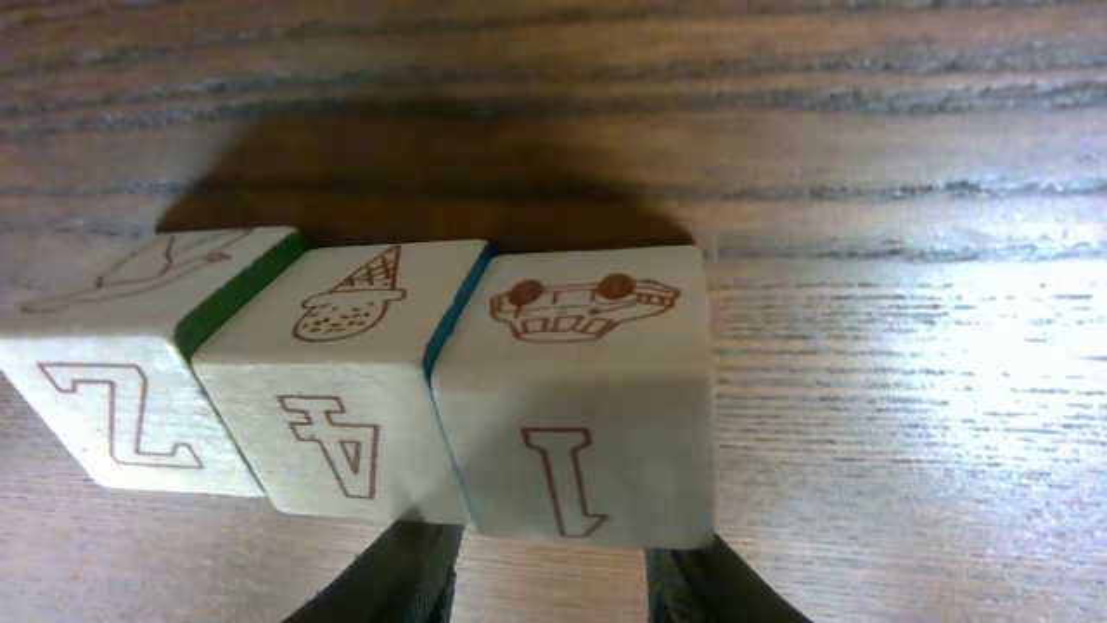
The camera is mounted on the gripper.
Sweeping the cube at pixel <101, 340> away from the pale block at pixel <575, 371> means moving it which way in the image, right or left?
(A) right
(B) left
Answer:
B
If this photo were rotated a quarter turn clockwise, which part would the cube at pixel <101, 340> end up in, top or bottom?
(A) bottom
(B) top
Answer:
B
